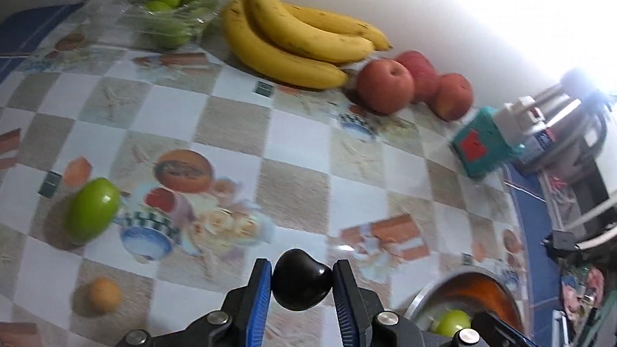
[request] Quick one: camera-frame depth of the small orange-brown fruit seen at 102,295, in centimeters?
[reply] 14.1
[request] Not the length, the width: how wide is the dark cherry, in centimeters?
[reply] 2.9
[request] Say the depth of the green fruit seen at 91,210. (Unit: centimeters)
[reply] 15.3
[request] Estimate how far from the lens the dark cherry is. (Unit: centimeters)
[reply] 12.2
